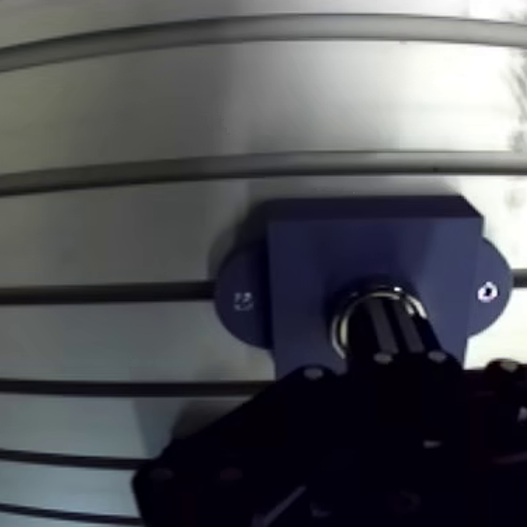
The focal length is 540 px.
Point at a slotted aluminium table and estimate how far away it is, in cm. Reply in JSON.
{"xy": [119, 111], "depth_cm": 18.3}
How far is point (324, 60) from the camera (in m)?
0.177
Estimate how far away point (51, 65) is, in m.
0.174
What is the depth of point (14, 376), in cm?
23.2
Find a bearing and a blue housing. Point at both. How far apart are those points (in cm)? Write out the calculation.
Bearing: pixel (360, 300), depth ≈ 17.7 cm
Blue housing: pixel (316, 259), depth ≈ 18.4 cm
Gap in the image plane ≈ 2.0 cm
Depth gap = 18.4 − 17.7 = 0.7 cm
Straight-line distance = √(gap in the image plane² + depth gap²) = √(2.0² + 0.7²) = 2.1 cm
